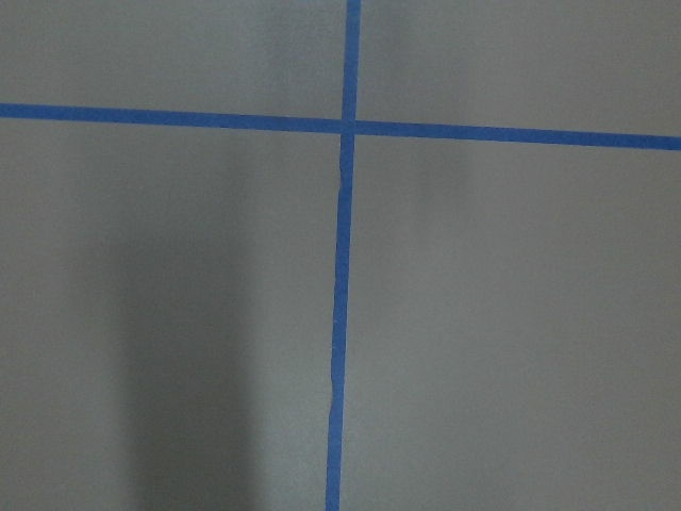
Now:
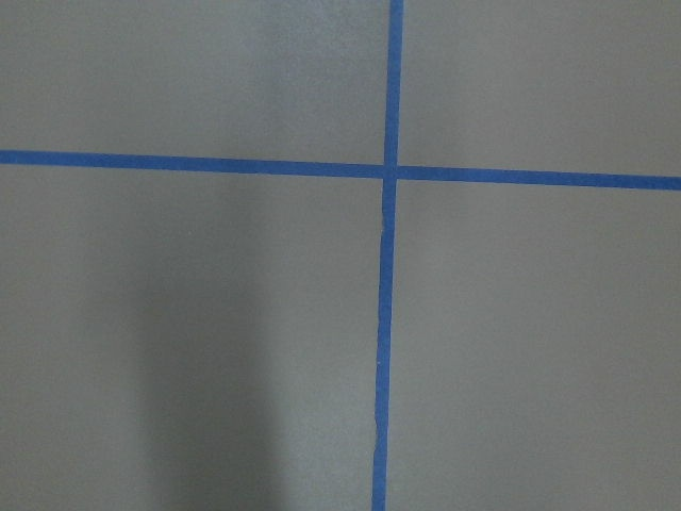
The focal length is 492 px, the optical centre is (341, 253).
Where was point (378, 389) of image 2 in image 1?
[334, 349]
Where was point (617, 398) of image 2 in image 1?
[579, 361]
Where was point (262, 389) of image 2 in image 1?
[215, 348]
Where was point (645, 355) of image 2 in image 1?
[608, 317]
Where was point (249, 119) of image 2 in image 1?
[202, 71]
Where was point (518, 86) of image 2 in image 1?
[482, 39]
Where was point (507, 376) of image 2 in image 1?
[466, 337]
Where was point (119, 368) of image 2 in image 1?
[68, 327]
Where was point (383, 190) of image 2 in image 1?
[341, 145]
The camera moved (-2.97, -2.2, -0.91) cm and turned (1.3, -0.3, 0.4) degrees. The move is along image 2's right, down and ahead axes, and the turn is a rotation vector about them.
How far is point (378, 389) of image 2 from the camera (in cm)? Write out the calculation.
Match in image 1: (334, 349)
Lens distortion: small
Without the rotation = (334, 349) rotated by (-1.3, 0.3, -0.4) degrees = (337, 361)
Shift in x = 337 - 378 = -41 px
Pixels from centre = 337 - 341 = -4 px
Depth = (focal length * move right - pixels from centre * move ahead) / shift = (492 * (-2.97) - (-4) * (-0.91)) / (-41) = (-1461.24 - 3.64) / (-41) = -1464.88 / (-41) = 35.7 cm
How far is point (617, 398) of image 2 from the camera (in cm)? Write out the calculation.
Match in image 1: (579, 361)
Lens distortion: small
Without the rotation = (579, 361) rotated by (-1.3, 0.3, -0.4) degrees = (584, 371)
Shift in x = 584 - 617 = -33 px
Pixels from centre = 584 - 341 = 243 px
Depth = (focal length * move right - pixels from centre * move ahead) / shift = (492 * (-2.97) - 243 * (-0.91)) / (-33) = (-1461.24 - (-221.13)) / (-33) = -1240.11 / (-33) = 37.6 cm
